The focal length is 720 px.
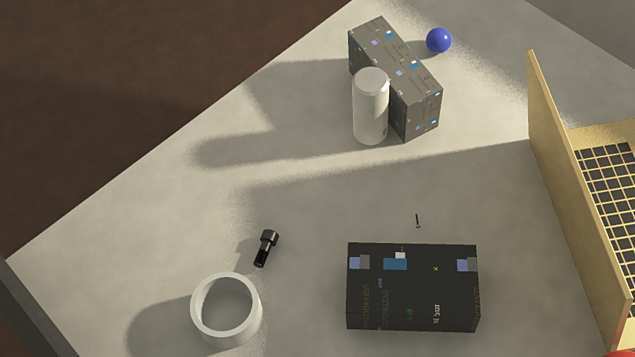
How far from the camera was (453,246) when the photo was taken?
3.146 ft

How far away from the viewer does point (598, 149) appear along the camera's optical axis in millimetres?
1082

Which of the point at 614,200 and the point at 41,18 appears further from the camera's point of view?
the point at 41,18

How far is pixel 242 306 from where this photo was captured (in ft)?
3.286

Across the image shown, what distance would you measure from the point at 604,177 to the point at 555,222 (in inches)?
4.07

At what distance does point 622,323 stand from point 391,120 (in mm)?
462

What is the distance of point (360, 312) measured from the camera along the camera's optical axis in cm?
92.0

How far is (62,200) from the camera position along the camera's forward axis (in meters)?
2.173

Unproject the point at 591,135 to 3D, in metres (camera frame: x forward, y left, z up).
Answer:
(1.096, -0.416, 0.065)

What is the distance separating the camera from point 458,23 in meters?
1.242

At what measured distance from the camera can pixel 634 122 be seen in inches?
43.44

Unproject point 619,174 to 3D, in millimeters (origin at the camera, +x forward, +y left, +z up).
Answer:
(1057, -443, 6)

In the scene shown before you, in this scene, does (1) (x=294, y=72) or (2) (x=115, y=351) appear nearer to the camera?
(2) (x=115, y=351)

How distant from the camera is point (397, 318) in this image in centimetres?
92.9

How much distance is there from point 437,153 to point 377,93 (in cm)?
16.3

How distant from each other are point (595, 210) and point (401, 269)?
0.260 metres

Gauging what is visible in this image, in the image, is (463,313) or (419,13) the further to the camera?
(419,13)
